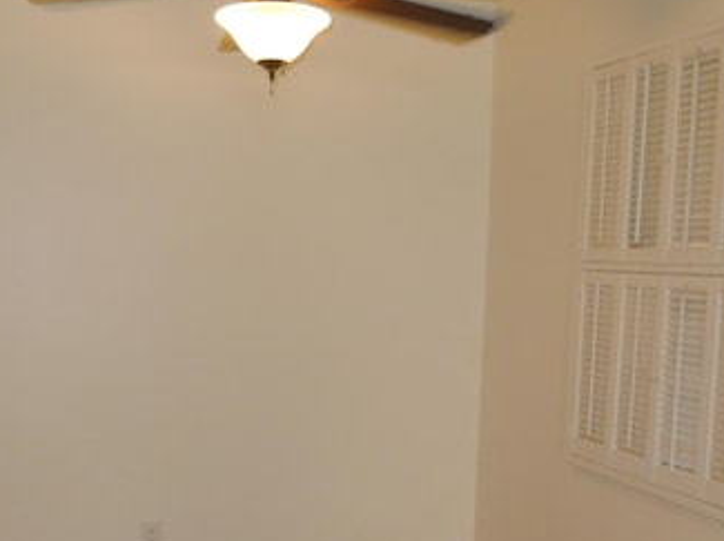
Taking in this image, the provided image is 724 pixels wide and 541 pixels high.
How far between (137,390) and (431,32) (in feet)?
6.58

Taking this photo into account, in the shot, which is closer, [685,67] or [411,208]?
[685,67]

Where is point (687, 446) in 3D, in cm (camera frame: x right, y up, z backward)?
(96, -53, -312)

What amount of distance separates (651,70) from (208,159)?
1.68 m

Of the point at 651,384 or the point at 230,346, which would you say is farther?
the point at 230,346

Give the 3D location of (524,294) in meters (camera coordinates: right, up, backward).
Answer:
(0.64, -0.10, -4.14)

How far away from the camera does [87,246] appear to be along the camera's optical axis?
12.9 feet

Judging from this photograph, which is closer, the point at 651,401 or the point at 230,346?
the point at 651,401

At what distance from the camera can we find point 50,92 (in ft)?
12.7

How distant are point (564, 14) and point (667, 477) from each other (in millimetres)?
1745

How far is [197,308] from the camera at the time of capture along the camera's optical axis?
4.06 metres

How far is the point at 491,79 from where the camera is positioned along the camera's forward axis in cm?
445

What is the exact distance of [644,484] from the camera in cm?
327

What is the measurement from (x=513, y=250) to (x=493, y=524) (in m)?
1.14

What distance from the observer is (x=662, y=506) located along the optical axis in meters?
3.23

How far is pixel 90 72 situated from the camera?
392 centimetres

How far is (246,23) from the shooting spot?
2403 mm

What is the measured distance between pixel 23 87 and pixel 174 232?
2.60 feet

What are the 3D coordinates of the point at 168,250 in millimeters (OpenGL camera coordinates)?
(-769, 79, -4021)

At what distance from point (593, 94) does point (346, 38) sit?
110 cm

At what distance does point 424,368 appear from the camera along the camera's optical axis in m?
4.38
